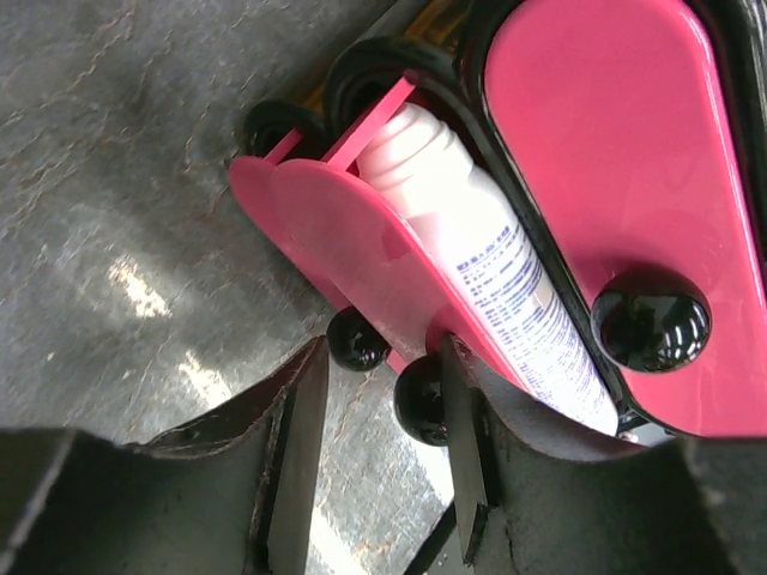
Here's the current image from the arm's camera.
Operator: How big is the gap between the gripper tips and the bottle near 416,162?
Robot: 5.8 cm
